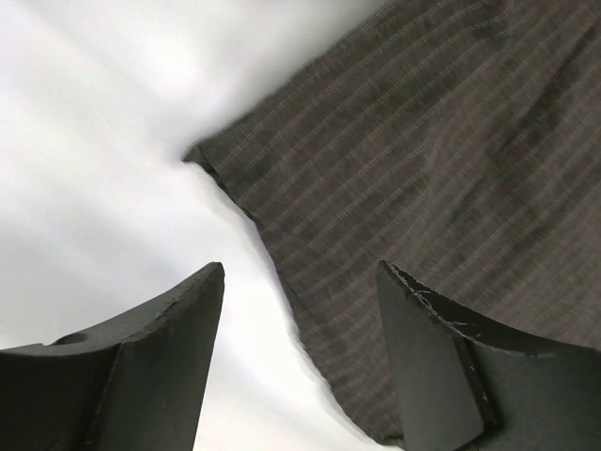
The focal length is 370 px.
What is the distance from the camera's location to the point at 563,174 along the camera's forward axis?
0.805ft

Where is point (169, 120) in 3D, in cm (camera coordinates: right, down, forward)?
(-8.0, -6.1, 21.7)

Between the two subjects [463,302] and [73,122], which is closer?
[73,122]

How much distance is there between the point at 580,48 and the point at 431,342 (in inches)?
9.99

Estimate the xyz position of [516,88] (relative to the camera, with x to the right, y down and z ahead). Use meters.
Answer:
(0.137, -0.086, 0.231)

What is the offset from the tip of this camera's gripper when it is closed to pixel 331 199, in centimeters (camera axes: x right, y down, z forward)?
(1.9, -3.2, 7.3)

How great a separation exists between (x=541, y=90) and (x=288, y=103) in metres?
0.165

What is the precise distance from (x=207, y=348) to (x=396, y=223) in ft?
0.460

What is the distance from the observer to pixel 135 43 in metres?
0.208

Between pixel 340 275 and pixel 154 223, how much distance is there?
0.121 meters

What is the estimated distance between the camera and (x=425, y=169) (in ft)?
0.740

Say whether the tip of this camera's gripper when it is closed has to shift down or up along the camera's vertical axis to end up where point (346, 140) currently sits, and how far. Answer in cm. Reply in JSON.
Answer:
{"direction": "up", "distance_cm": 6.7}

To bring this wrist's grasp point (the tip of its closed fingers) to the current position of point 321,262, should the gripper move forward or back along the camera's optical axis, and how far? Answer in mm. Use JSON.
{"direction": "forward", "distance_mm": 85}

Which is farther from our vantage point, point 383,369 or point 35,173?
point 383,369

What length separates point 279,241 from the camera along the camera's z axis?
0.231 meters

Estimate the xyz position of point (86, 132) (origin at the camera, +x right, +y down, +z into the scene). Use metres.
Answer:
(-0.127, -0.053, 0.212)

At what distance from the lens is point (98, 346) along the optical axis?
6.8 cm

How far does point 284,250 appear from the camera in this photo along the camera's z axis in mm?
233

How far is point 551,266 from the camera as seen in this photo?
0.257 m

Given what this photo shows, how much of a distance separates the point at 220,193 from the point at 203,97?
5.8 cm

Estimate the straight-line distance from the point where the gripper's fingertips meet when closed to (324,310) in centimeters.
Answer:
10.2

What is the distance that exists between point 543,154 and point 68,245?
310 millimetres

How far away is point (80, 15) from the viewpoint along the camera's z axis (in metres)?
0.203

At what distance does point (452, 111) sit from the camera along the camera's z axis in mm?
226
